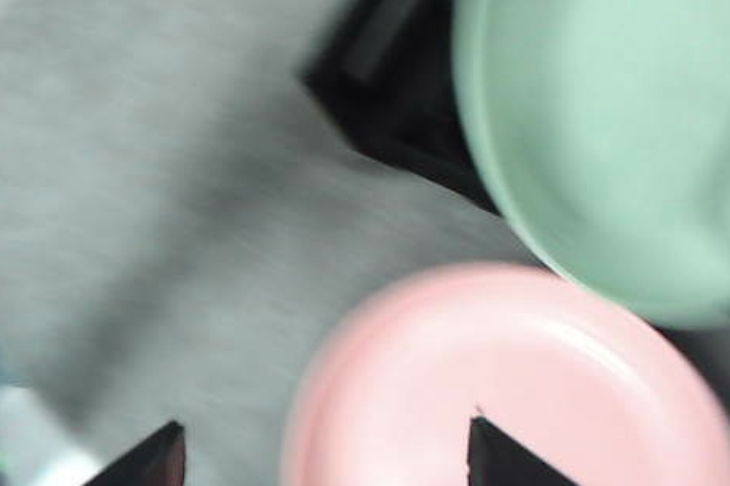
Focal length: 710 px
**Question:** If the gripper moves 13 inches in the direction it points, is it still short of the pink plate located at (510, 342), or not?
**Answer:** no

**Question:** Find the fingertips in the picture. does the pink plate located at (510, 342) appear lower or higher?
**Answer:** higher

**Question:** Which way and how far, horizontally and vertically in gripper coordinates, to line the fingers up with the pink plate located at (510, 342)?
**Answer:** 3.7 inches right / 3.6 inches down

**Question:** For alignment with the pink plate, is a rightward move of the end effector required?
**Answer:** yes

